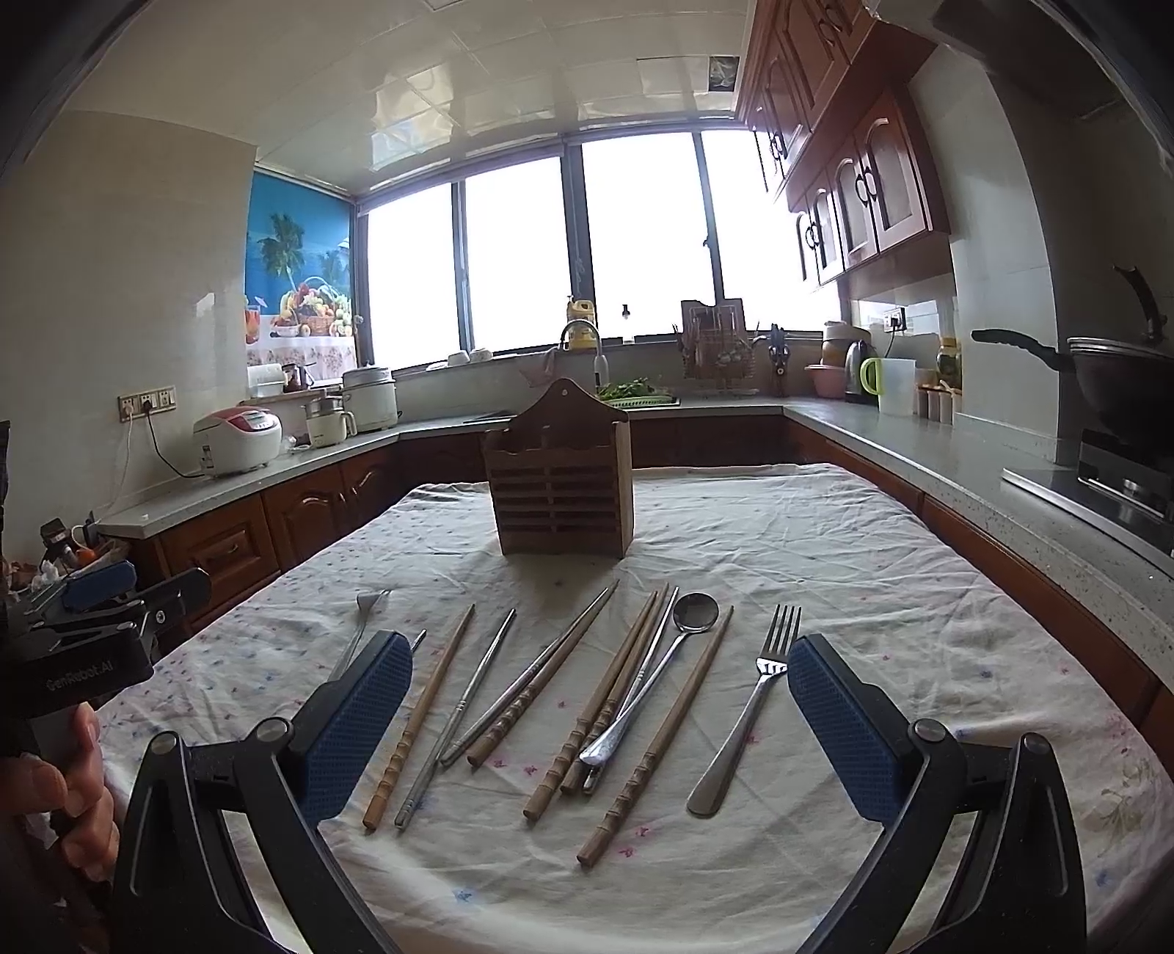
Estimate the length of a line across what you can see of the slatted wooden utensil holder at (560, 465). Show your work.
Real size ≈ 19.3 cm
Edges: (554, 382), (560, 553)
Size in the image = √((560 − 554)² + (553 − 382)²) = 171 px
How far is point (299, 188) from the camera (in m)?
1.563
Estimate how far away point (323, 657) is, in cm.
30.2
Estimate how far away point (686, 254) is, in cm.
195.1
